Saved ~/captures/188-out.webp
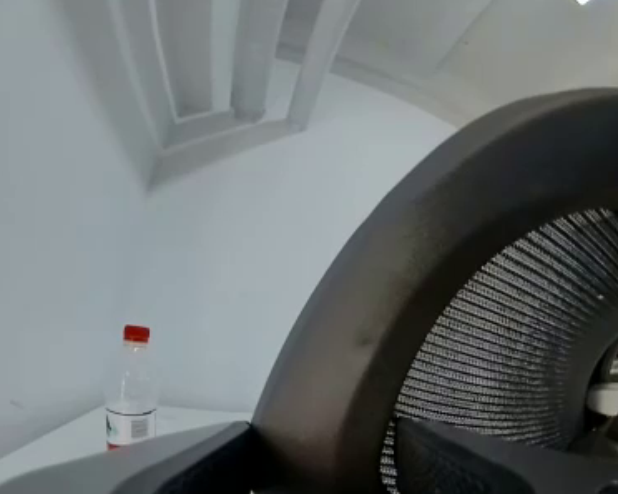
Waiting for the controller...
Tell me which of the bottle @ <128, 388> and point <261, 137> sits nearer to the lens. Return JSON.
{"answer": "bottle @ <128, 388>"}
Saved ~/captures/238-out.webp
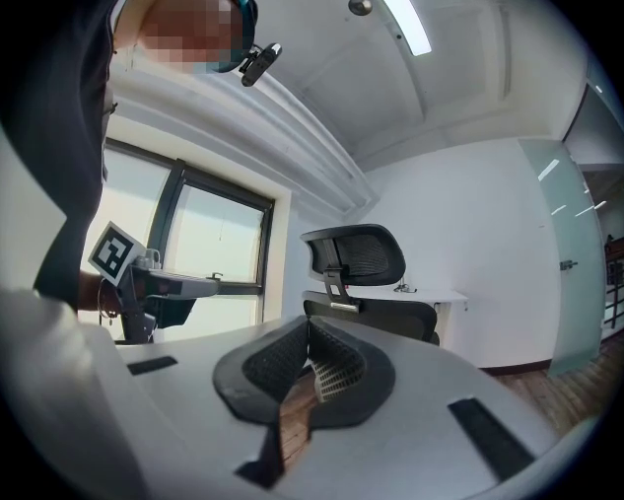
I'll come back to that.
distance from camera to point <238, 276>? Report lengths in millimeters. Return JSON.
{"answer_mm": 1199}
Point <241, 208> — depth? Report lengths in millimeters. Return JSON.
{"answer_mm": 1276}
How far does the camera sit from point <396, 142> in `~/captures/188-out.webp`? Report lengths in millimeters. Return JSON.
{"answer_mm": 1220}
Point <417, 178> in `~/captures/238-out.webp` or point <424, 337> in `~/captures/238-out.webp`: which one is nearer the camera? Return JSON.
{"answer": "point <424, 337> in `~/captures/238-out.webp`"}
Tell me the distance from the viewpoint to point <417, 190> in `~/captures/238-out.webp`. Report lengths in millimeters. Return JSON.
{"answer_mm": 1438}
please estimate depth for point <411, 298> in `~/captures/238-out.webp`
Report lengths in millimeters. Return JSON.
{"answer_mm": 1096}
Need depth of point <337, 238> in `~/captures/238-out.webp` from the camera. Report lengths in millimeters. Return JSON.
{"answer_mm": 396}
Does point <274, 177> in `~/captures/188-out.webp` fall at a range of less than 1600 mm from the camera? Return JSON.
{"answer": true}
